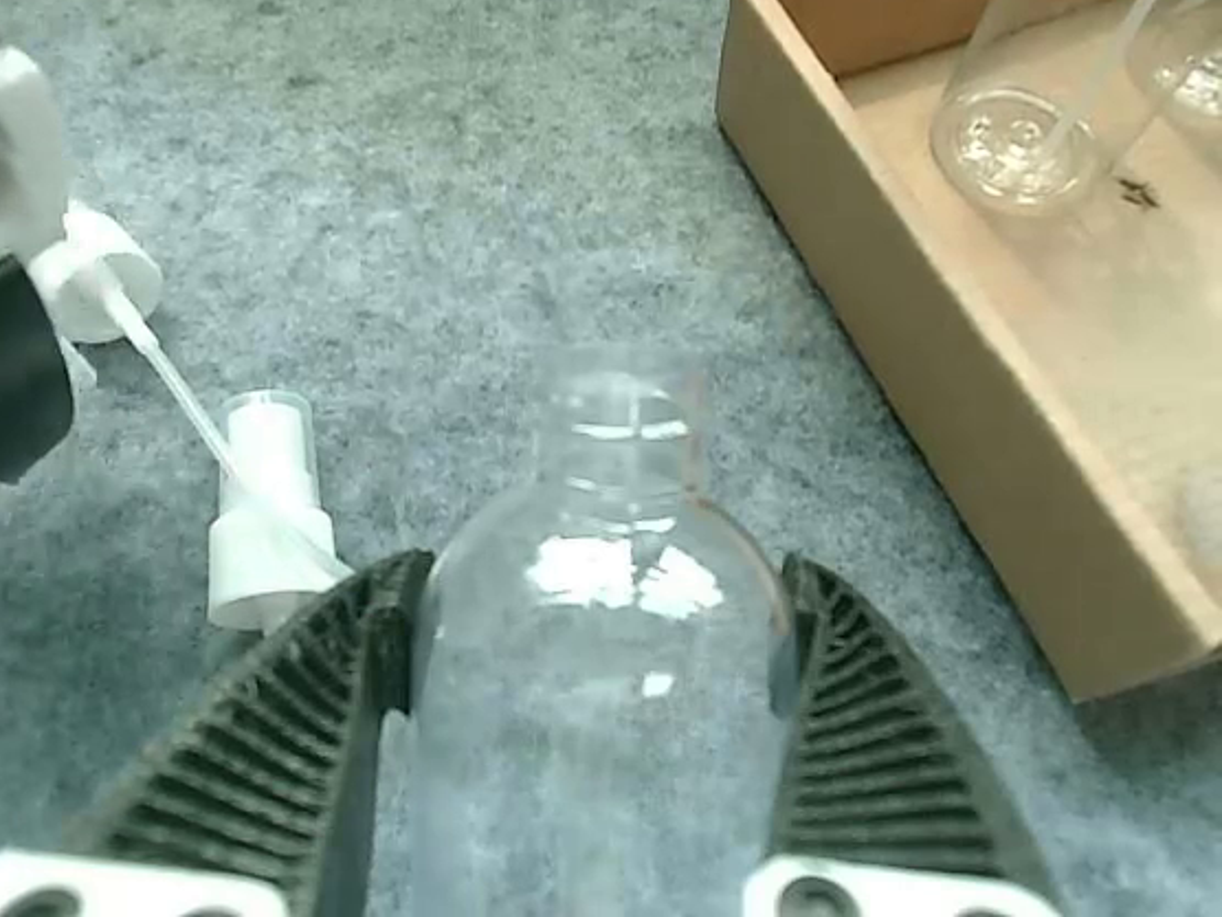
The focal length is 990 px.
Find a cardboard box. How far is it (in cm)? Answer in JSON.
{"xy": [1069, 434], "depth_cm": 16.0}
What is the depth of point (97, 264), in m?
0.20
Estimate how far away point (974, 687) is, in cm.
18.2
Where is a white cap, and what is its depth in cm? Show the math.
Pixel: (262, 581)
Edge pixels: (220, 510), (319, 510)
Size in pixels = 319 - 220 = 99 px
Physical size ~ 1.8 cm
Depth = focal length * physical size / size in pixels = 990 * 1.8 / 99 = 18.0 cm
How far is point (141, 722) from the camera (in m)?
0.18
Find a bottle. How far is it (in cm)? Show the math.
Pixel: (603, 658)
Edge pixels: (418, 633), (790, 633)
Size in pixels = 790 - 418 = 372 px
Physical size ~ 4.2 cm
Depth = focal length * physical size / size in pixels = 990 * 4.2 / 372 = 11.2 cm
